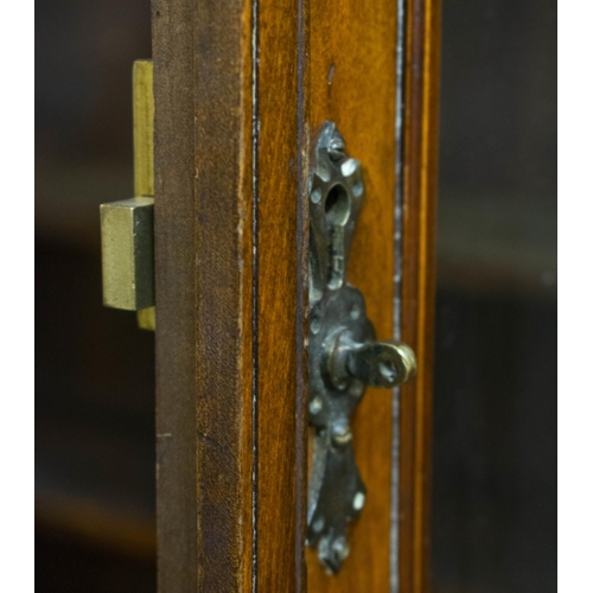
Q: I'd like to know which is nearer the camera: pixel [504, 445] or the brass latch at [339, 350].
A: the brass latch at [339, 350]
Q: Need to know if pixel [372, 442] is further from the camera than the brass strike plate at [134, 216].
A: yes
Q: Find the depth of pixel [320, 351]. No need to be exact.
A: approx. 18 inches
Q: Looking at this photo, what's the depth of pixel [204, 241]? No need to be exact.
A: approx. 16 inches
